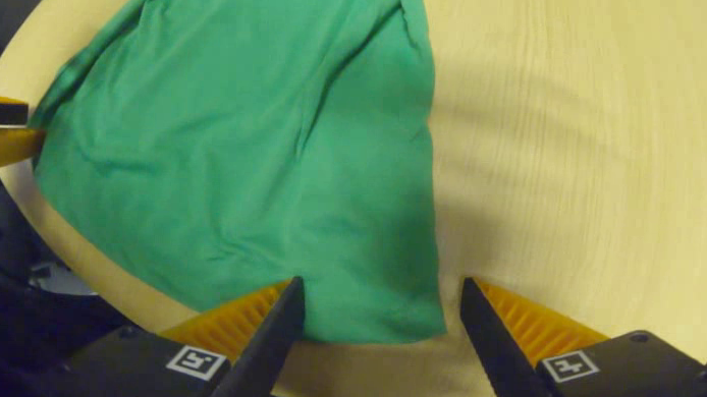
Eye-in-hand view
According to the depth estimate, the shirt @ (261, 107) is 17.2 cm from the camera.
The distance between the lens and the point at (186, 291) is 16.0 cm.
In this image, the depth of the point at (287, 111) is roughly 17.0 cm.
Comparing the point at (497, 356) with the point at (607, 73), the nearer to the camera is the point at (497, 356).
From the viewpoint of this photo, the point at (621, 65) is 15.0 cm away.
